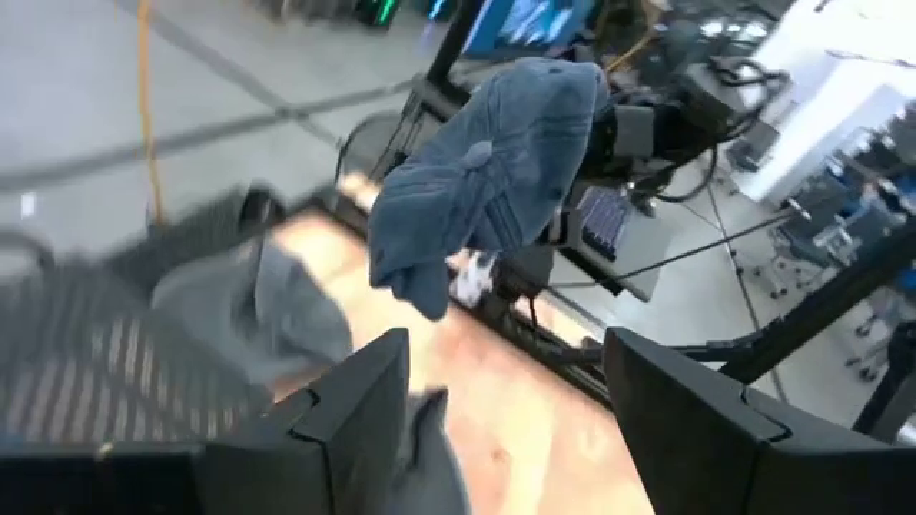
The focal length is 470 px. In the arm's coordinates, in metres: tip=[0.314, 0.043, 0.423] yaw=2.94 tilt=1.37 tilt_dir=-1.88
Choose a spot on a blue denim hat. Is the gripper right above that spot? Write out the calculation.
Blue denim hat: pixel (473, 195)
Where the gripper would land: below the picture
Error right in the picture ≈ 0.012 m
Error up in the picture ≈ 0.160 m
Picture right, in the arm's axes = (cos(yaw), sin(yaw)) = (cos(2.94), sin(2.94)) = (-0.980, 0.200)
Picture up, in the arm's axes = (-sin(yaw), cos(yaw)) = (-0.200, -0.980)
Move = error right · picture right + error up · picture up = 0.012 · (-0.980, 0.200) + 0.160 · (-0.200, -0.980) = (-0.044, -0.154) m
New position = tip + move = (0.314, 0.043) + (-0.044, -0.154) = (0.270, -0.111) m
Distance to move = √((-0.044)² + (-0.154)²) = 0.160 m
Lined up (within 0.02 m)? 0.160 ≥ 0.02, so no
